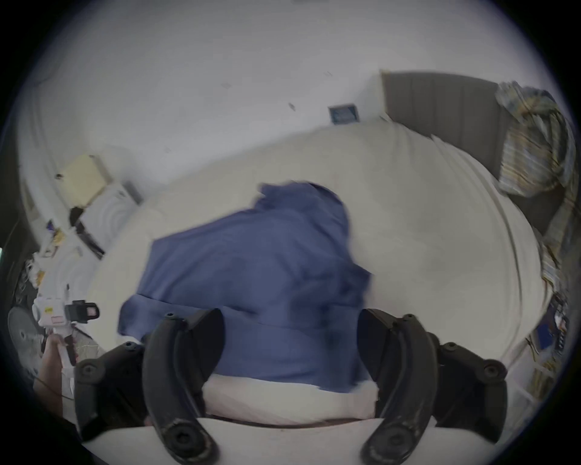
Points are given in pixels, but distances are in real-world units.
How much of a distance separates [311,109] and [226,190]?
0.741 metres

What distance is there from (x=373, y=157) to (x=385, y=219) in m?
0.318

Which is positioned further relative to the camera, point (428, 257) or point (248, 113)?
point (248, 113)

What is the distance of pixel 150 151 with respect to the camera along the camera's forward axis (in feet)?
3.339

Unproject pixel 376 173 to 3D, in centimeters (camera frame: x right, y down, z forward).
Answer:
(25.2, -17.3, 44.2)

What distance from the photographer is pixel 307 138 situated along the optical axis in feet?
3.000

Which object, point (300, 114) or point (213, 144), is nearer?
point (300, 114)

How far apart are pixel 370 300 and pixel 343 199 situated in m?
0.258

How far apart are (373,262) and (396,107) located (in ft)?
3.282

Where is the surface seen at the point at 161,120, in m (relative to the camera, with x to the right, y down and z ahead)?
(-0.960, -0.834, 0.864)

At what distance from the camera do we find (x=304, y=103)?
0.862 m

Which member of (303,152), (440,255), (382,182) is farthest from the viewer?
(303,152)

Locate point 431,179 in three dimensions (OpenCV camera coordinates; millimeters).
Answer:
(381, -144, 347)

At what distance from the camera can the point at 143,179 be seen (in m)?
1.186

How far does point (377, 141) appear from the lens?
613 mm

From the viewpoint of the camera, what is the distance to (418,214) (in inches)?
11.75

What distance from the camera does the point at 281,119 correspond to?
936mm

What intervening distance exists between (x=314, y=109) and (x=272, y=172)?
0.612 metres

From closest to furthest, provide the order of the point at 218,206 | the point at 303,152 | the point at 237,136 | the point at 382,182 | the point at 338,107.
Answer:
the point at 382,182
the point at 218,206
the point at 303,152
the point at 338,107
the point at 237,136

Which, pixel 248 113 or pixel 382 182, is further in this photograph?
pixel 248 113

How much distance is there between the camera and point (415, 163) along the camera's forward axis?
0.419m

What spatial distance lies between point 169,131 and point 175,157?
221 millimetres

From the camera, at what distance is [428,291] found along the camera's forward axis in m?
0.200
